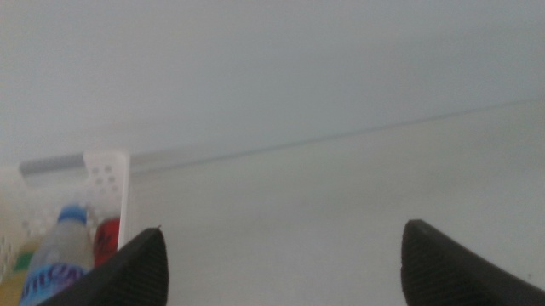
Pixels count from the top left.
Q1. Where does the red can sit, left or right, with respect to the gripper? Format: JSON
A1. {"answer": "left"}

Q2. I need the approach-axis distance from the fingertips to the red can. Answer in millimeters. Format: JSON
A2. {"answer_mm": 306}

